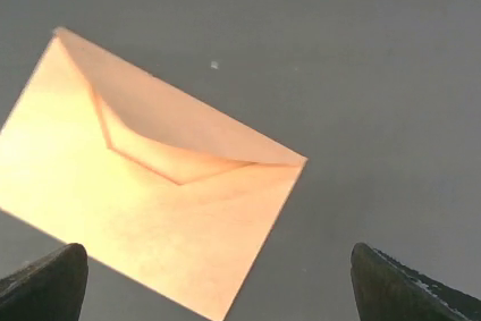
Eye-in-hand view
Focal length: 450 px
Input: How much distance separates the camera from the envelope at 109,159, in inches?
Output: 10.1 inches
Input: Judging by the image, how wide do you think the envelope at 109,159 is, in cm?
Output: 10.9 centimetres
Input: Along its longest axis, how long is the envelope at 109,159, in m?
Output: 0.164 metres
